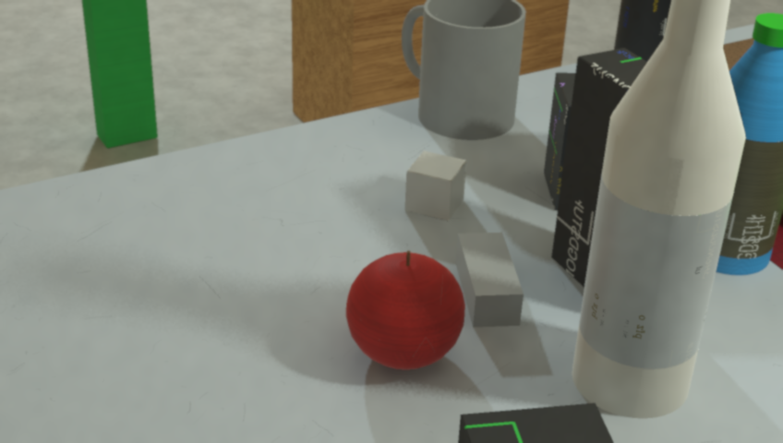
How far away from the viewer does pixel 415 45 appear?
2.149 meters

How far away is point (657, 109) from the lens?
630 mm

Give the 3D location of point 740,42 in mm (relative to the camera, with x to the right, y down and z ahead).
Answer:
(319, -163, 1056)

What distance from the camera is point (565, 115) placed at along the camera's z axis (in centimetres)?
89.4

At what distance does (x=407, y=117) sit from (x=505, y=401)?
1.309 feet

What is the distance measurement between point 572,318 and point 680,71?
24.4 cm

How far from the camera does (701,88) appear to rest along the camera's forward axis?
0.622m

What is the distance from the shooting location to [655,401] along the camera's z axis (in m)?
0.720

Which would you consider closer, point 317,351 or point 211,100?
point 317,351

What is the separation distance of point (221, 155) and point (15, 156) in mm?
1342

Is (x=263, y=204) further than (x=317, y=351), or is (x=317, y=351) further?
(x=263, y=204)

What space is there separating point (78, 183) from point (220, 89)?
1565 millimetres

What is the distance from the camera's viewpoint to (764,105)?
0.796m

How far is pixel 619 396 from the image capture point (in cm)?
72.1

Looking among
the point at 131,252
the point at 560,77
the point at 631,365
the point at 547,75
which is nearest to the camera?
the point at 631,365

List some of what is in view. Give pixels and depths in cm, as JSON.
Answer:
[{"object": "mug", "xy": [467, 65], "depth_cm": 99.7}]

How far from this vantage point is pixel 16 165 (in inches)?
85.71

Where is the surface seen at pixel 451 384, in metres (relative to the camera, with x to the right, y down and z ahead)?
(0.039, 0.106, 0.748)
